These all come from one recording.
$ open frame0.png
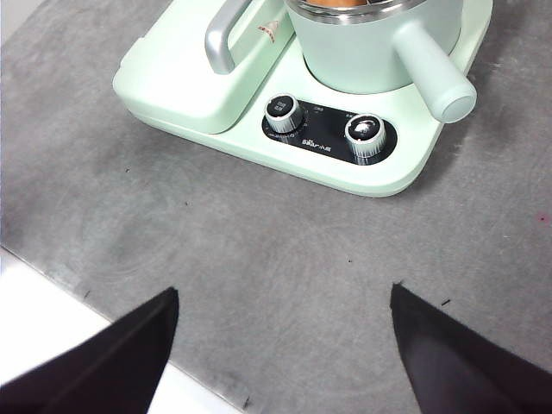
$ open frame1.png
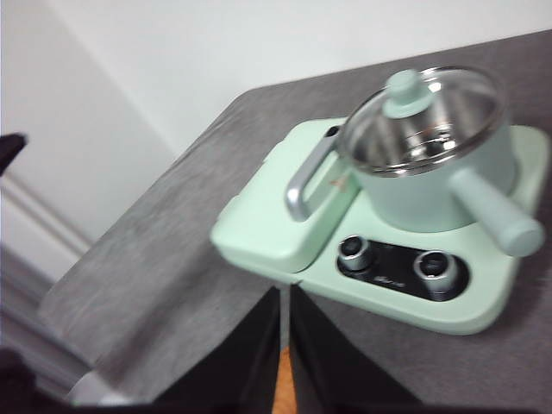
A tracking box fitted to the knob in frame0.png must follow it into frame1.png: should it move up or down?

Down.

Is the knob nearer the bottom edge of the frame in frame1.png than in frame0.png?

Yes.

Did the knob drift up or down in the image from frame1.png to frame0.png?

Up.

